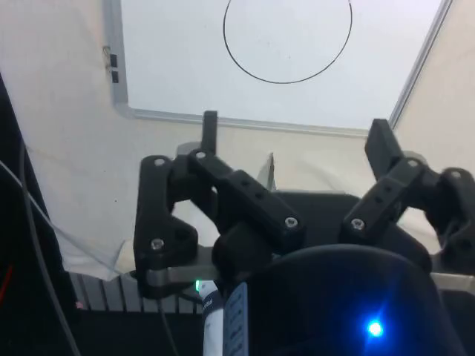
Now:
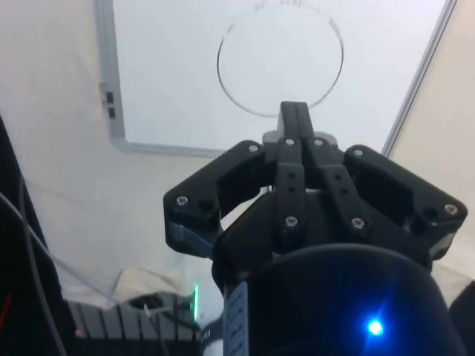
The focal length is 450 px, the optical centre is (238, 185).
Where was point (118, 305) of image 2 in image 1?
[119, 277]
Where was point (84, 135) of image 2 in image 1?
[86, 100]
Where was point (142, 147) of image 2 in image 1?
[145, 114]
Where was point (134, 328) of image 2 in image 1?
[135, 300]
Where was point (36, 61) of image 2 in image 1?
[38, 21]
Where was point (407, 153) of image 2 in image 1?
[414, 125]
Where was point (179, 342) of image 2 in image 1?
[180, 314]
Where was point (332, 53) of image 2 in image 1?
[342, 16]
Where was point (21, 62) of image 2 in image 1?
[23, 22]
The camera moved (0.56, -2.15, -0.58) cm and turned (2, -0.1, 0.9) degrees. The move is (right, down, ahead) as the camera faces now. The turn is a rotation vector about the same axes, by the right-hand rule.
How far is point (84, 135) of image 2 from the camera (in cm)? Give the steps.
In image 1: (86, 100)
Lens distortion: small
Corrected for the turn = (86, 100) rotated by (-2, 0.1, -0.9) degrees = (87, 119)
Shift in y = 119 - 135 = -16 px
Pixels from centre = 119 - 185 = -66 px
Depth = (focal length · move down - pixels from centre · move ahead) / shift = (450 · (-2.15) - (-66) · (-0.58)) / (-16) = (-967.5 - 38.28) / (-16) = -1005.78 / (-16) = 62.9 cm
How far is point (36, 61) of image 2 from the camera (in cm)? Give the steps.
In image 1: (38, 21)
Lens distortion: small
Corrected for the turn = (38, 21) rotated by (-2, 0.1, -0.9) degrees = (39, 42)
Shift in y = 42 - 61 = -19 px
Pixels from centre = 42 - 185 = -143 px
Depth = (focal length · move down - pixels from centre · move ahead) / shift = (450 · (-2.15) - (-143) · (-0.58)) / (-19) = (-967.5 - 82.94) / (-19) = -1050.44 / (-19) = 55.3 cm
